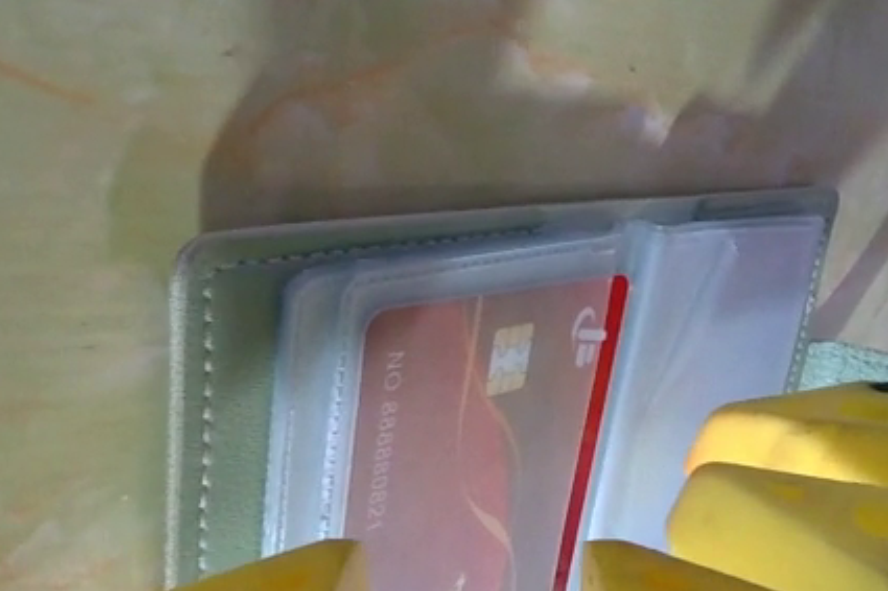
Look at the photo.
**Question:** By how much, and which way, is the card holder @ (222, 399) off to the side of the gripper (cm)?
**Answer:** 3 centimetres to the left.

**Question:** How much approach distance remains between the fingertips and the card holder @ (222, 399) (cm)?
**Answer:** Around 1 centimetre.

